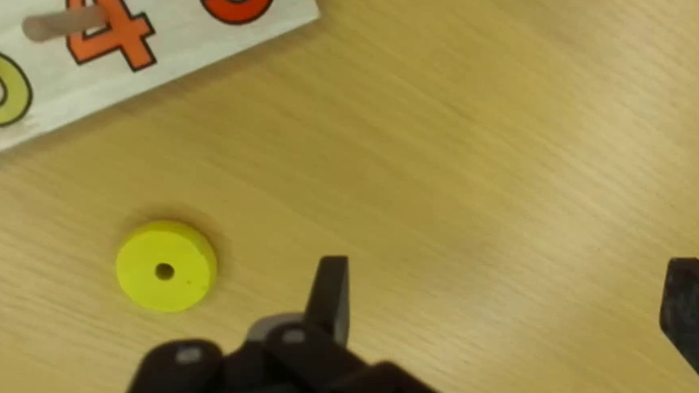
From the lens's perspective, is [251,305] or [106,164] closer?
[106,164]

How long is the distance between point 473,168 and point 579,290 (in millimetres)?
74

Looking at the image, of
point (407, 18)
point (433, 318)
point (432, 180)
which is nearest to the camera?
point (407, 18)

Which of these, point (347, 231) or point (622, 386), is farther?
point (622, 386)

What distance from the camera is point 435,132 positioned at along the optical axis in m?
0.222

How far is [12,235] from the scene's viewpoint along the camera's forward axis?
23.7cm

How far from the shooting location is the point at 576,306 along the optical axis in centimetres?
24.9

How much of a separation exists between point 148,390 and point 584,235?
18.9 centimetres

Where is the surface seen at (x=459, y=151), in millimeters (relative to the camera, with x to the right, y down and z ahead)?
(43, -18, 225)

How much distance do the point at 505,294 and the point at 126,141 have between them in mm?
163

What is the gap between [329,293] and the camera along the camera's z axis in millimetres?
134

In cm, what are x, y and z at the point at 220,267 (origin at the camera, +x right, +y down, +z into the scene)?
(-5.2, 2.9, 24.2)

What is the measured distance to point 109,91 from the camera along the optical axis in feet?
0.677

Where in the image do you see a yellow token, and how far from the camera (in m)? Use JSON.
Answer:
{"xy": [165, 267], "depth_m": 0.236}

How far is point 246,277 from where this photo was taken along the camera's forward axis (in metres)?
0.243

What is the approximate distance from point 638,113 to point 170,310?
197 millimetres

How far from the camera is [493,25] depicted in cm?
20.9

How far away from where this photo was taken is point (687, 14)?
0.677 ft
